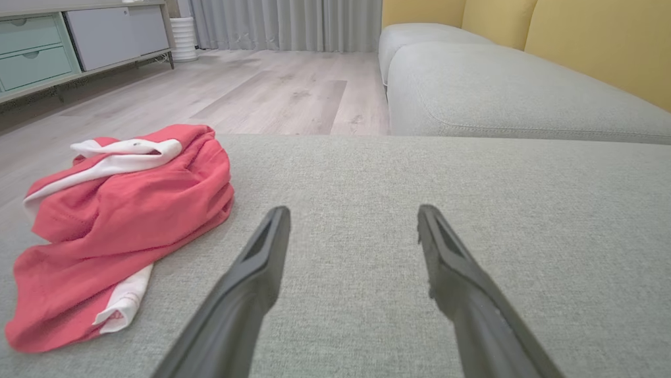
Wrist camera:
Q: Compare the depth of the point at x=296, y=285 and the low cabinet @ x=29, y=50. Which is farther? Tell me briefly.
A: The low cabinet @ x=29, y=50 is more distant.
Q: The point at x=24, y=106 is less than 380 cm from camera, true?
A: yes
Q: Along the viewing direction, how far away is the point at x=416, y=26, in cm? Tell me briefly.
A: About 209.9 cm from the camera.
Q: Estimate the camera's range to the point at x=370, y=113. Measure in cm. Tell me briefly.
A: I'd say 165.9 cm.
